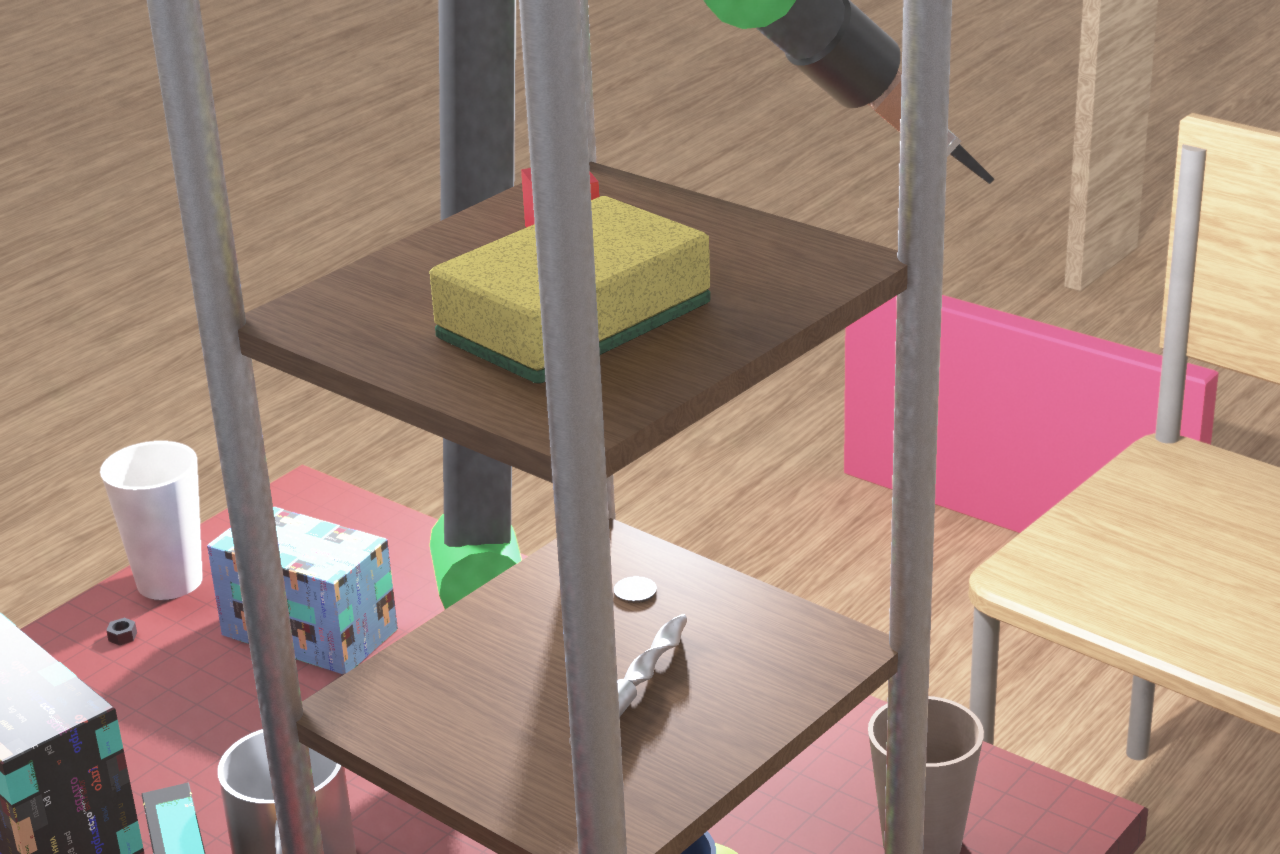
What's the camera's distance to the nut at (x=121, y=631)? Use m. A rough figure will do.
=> 1.6m
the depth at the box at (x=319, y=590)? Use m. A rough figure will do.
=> 1.5m
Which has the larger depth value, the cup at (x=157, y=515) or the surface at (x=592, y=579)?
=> the cup at (x=157, y=515)
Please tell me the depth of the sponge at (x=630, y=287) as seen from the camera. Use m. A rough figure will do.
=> 0.9m
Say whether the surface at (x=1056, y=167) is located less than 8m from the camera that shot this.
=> yes
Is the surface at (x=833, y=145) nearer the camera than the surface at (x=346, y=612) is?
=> no
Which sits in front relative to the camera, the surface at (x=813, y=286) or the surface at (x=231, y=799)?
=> the surface at (x=813, y=286)
